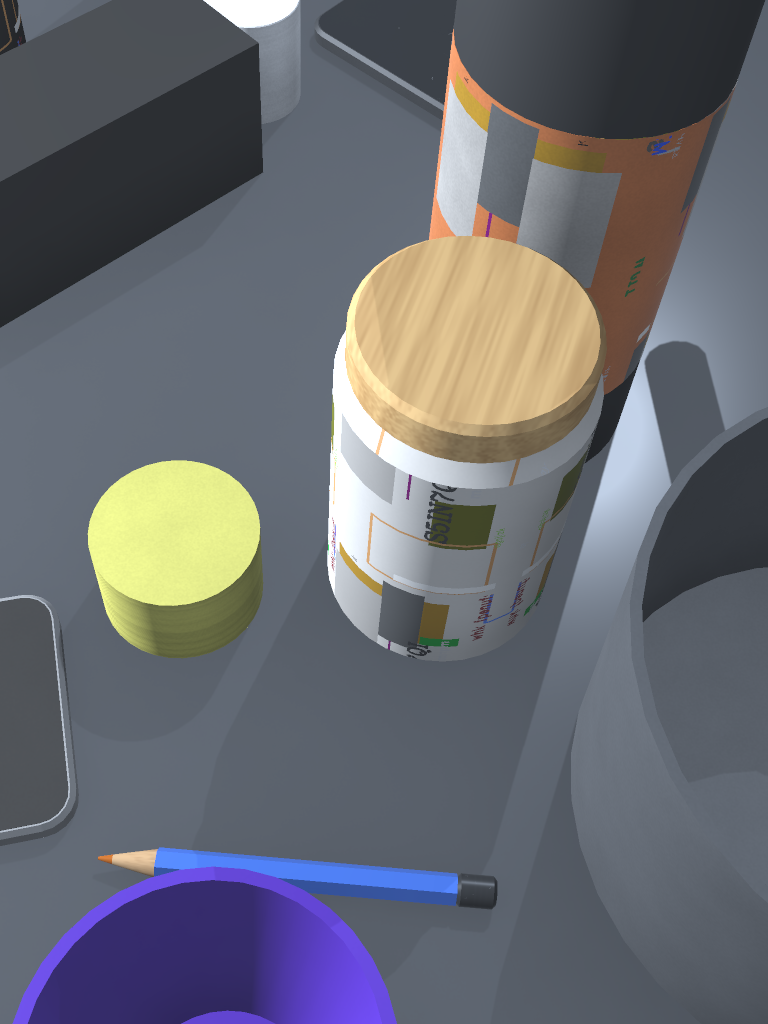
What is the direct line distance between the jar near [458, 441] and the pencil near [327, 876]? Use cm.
13.4 cm
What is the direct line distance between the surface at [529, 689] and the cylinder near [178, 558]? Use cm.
11.6 cm
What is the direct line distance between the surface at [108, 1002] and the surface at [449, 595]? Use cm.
13.8 cm
